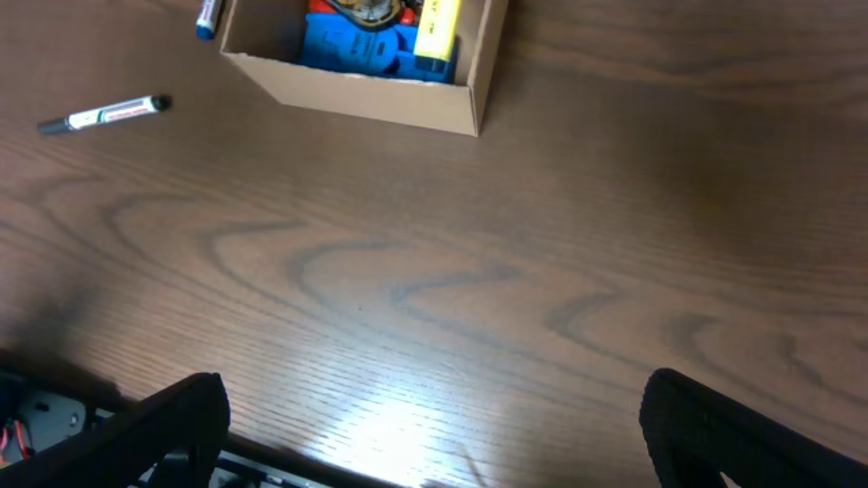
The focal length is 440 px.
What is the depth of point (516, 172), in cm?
38.1
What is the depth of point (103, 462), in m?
0.06
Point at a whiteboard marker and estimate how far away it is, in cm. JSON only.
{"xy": [145, 106], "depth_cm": 42.3}
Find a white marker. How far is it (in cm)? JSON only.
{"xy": [206, 33], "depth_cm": 42.7}
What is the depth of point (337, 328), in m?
0.39
